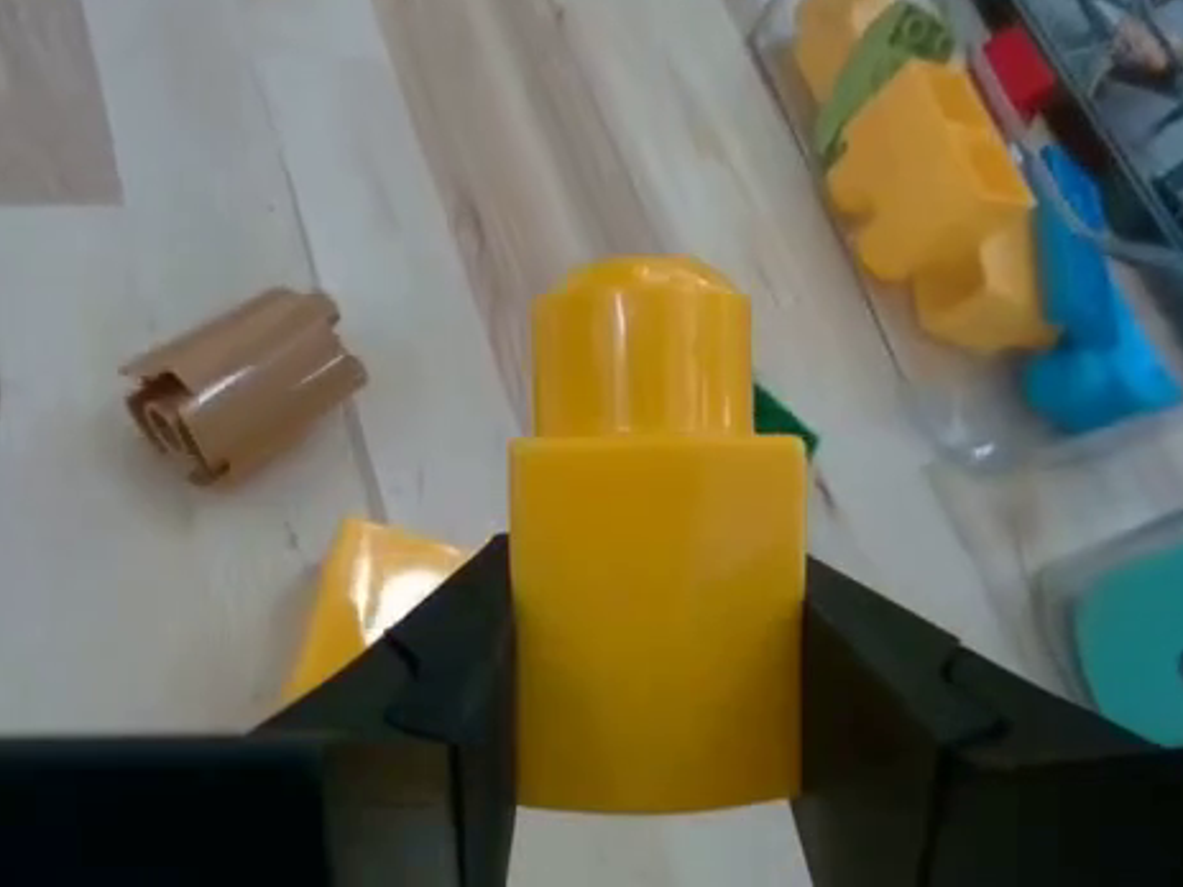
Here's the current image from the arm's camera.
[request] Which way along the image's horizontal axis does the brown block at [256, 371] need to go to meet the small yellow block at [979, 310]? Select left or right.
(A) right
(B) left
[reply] (A) right
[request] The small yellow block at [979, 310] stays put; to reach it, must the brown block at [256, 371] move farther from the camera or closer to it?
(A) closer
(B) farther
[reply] (B) farther
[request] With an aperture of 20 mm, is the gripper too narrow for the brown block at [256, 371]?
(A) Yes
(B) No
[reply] (A) Yes
